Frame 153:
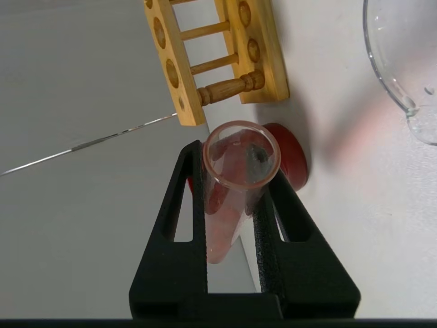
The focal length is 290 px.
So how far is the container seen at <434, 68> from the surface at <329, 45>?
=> 6.6 cm.
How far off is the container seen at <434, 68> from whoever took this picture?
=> 14.5 cm.
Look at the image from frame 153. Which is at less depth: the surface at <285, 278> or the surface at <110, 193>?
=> The surface at <285, 278>.
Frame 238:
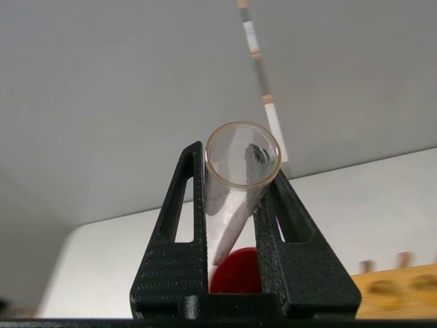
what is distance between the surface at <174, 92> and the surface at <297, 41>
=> 14.0 cm.
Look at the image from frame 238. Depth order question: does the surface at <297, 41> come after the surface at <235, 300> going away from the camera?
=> Yes.
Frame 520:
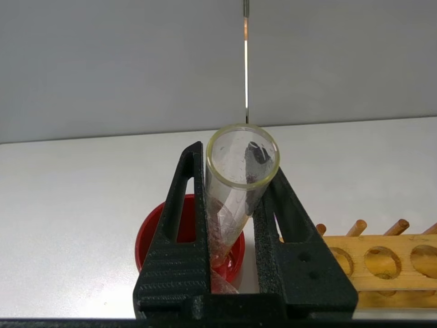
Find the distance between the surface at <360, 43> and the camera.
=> 29.7 cm.
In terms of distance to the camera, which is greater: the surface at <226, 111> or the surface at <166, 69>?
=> The surface at <226, 111>.
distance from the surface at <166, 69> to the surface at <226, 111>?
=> 9.4 cm.
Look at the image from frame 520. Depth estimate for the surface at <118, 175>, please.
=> 37.4 cm.
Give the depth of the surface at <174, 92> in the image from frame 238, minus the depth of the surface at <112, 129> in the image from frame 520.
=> -6.7 cm.
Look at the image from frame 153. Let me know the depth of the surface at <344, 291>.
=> 6.9 cm.
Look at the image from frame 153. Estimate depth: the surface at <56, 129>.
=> 37.5 cm.
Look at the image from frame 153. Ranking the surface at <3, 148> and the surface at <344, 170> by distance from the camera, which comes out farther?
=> The surface at <3, 148>.
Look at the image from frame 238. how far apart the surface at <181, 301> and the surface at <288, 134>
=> 33.8 cm.
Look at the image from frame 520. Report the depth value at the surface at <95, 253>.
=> 31.7 cm.
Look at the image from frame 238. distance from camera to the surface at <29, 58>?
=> 30.4 cm.
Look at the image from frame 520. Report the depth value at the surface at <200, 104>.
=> 36.4 cm.
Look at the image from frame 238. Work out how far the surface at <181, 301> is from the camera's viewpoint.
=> 6.6 cm.
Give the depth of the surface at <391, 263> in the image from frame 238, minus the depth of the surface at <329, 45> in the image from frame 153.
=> 13.0 cm.
